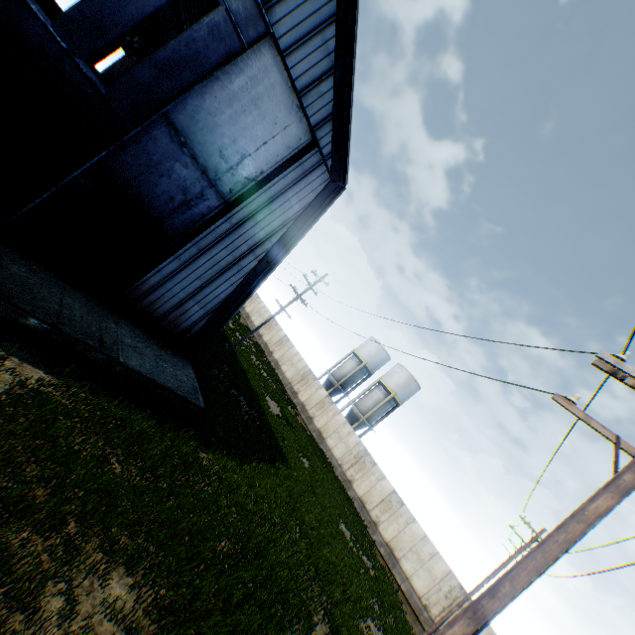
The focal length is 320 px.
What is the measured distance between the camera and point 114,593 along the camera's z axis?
6.20m

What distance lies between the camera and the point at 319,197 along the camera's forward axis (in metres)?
14.6

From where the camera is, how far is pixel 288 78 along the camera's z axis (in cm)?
1135

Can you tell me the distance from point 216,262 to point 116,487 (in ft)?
29.7

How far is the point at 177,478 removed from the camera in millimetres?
9664

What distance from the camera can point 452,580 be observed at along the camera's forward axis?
21641 millimetres

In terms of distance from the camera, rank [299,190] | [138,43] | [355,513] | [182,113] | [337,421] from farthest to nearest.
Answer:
[138,43]
[337,421]
[355,513]
[299,190]
[182,113]

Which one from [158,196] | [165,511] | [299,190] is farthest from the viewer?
[299,190]

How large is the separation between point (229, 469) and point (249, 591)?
14.3 feet

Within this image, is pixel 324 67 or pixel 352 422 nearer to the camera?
pixel 324 67

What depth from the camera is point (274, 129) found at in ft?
39.5

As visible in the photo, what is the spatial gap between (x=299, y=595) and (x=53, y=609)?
8.59 m

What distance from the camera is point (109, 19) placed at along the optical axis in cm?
848

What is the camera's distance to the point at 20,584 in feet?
16.7

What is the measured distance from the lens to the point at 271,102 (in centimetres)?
1151

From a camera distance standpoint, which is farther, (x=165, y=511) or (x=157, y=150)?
(x=157, y=150)

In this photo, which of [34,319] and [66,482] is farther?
[34,319]

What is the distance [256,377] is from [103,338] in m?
17.4

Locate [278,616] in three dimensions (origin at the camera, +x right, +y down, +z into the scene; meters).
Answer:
(-1.16, 8.88, 9.42)

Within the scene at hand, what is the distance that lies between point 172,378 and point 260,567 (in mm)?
7365

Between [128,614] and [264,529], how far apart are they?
6573 millimetres

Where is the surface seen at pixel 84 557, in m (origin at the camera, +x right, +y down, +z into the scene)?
(-4.37, 4.50, 5.96)

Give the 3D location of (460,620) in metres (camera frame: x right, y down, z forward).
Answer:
(1.73, 3.66, 3.83)
